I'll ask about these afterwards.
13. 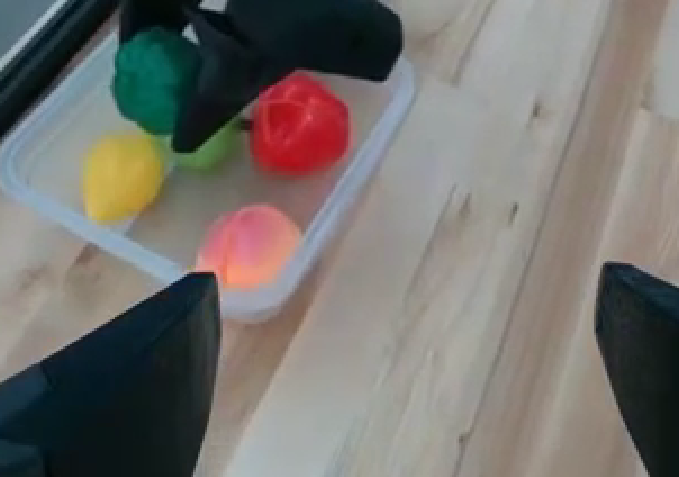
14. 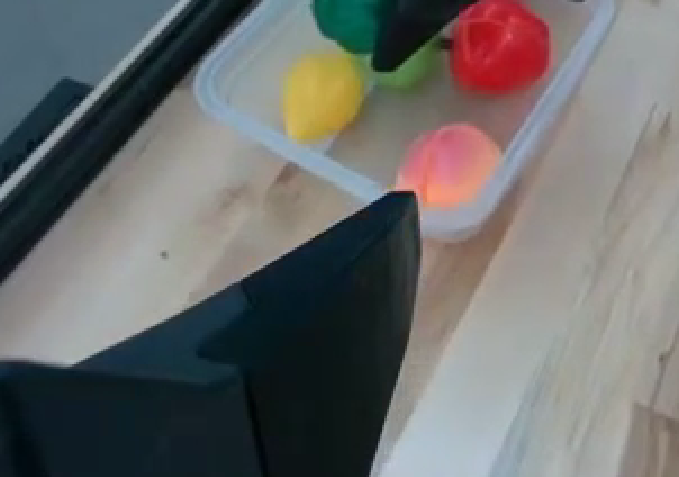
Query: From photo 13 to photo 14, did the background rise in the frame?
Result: Yes.
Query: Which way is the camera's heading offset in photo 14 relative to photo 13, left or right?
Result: Left.
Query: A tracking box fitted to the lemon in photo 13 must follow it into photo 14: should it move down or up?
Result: Up.
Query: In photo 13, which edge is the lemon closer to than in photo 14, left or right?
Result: Left.
